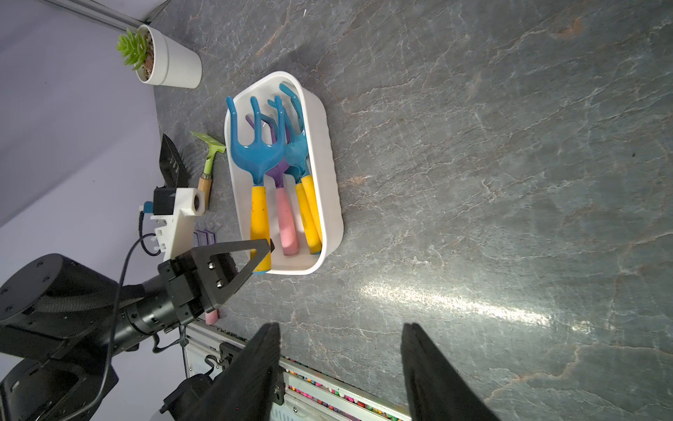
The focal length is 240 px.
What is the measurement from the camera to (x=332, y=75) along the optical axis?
1.069ft

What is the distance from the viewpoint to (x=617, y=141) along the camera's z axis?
19.5cm

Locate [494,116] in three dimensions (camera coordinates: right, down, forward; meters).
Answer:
(0.157, -0.083, 0.236)

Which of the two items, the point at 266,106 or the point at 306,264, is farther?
the point at 266,106

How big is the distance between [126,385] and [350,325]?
62.8 centimetres

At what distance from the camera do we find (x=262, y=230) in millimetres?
288

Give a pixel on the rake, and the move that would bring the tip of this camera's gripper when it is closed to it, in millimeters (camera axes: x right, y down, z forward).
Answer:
[258, 171], offset (-102, -91, 205)

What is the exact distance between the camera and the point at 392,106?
28.7cm

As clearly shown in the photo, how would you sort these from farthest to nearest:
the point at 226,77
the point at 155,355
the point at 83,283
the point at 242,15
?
the point at 155,355, the point at 226,77, the point at 242,15, the point at 83,283

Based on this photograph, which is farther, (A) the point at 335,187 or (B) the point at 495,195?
(A) the point at 335,187

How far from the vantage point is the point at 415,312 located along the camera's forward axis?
299mm

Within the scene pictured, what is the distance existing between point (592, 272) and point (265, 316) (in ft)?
1.53

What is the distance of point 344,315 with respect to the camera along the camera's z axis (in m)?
0.36

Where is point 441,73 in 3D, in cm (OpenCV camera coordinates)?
(11.2, -13.3, 25.6)

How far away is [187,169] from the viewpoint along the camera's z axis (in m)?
0.55

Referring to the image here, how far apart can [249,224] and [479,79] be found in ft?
1.13

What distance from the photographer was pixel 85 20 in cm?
52.4

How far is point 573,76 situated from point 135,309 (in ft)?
1.54
